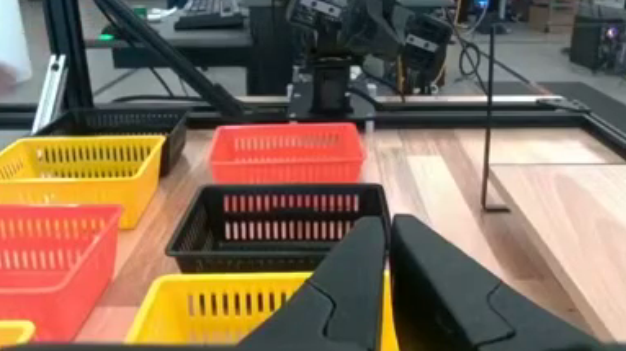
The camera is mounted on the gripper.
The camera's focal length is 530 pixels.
Input: distance from camera to the surface at (x=451, y=324)?
Output: 0.068 meters.
Input: Which has the larger depth value, the surface at (x=342, y=279) or the surface at (x=571, y=173)?
Output: The surface at (x=571, y=173).
Input: need distance the surface at (x=451, y=324) to the surface at (x=621, y=23)
Output: 4.774 meters.
Input: Would you say the surface at (x=270, y=10) is behind the surface at (x=219, y=20), depth-wise, from the camera's view? (Y/N)
Output: N.
Input: Which sits closer to the camera, the surface at (x=322, y=155) or the surface at (x=621, y=23), in this frame?
Output: The surface at (x=322, y=155).
